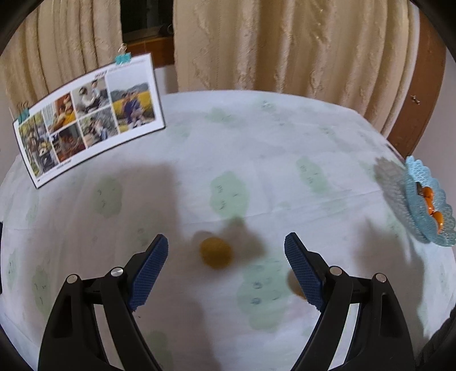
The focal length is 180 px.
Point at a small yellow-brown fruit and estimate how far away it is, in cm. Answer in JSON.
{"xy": [216, 252], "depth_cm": 15.4}
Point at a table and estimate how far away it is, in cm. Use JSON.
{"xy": [256, 160], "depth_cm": 23.6}
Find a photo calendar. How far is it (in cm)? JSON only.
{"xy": [88, 114], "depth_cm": 19.9}
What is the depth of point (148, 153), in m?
0.240
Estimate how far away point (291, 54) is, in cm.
49.5
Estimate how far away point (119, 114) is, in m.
0.230
